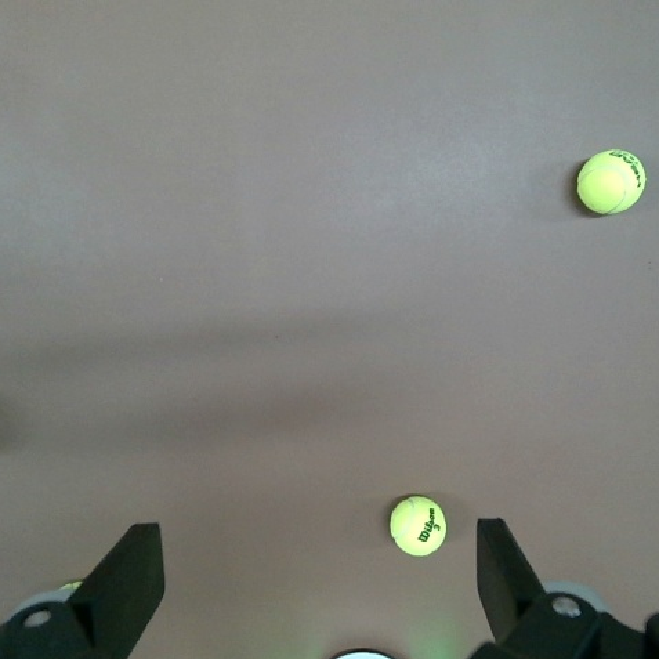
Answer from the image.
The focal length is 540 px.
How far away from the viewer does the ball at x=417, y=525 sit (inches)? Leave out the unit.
25
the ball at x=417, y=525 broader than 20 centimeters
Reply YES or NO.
NO
